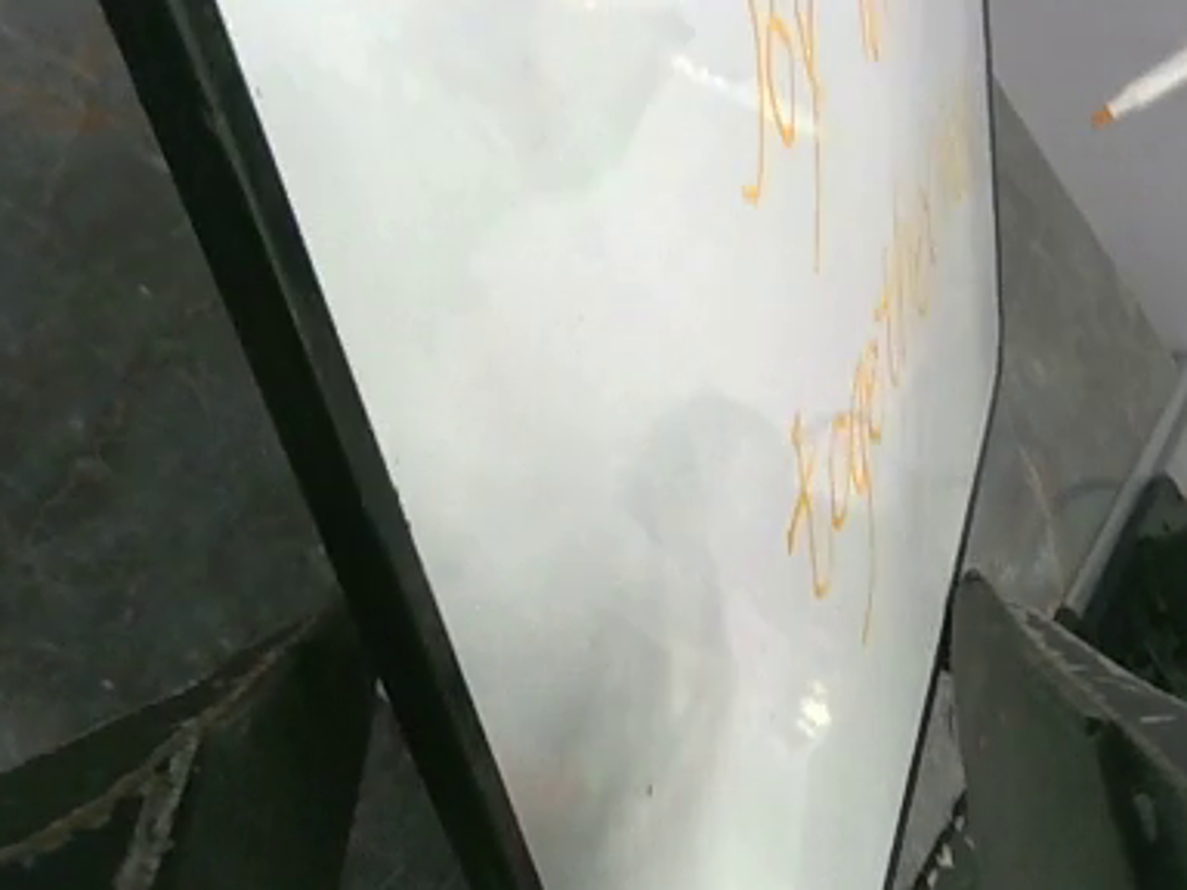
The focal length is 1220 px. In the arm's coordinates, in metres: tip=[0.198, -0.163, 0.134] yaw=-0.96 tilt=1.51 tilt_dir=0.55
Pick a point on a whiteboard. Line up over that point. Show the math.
Whiteboard: pixel (601, 7)
Where the gripper would land: (638, 629)
Gap right in the picture ≈ -0.036 m
Gap up in the picture ≈ 0.055 m
Picture right, in the arm's axes = (cos(yaw), sin(yaw)) = (cos(-0.96), sin(-0.96)) = (0.574, -0.819)
Picture up, in the arm's axes = (-sin(yaw), cos(yaw)) = (0.819, 0.574)
Move = gap right · picture right + gap up · picture up = -0.036 · (0.574, -0.819) + 0.055 · (0.819, 0.574) = (0.024, 0.061) m
New position = tip + move = (0.198, -0.163) + (0.024, 0.061) = (0.222, -0.102) m
Length of the move = √(0.024² + 0.061²) = 0.066 m
Already lined up (within 0.02 m)? 0.066 ≥ 0.02, so no
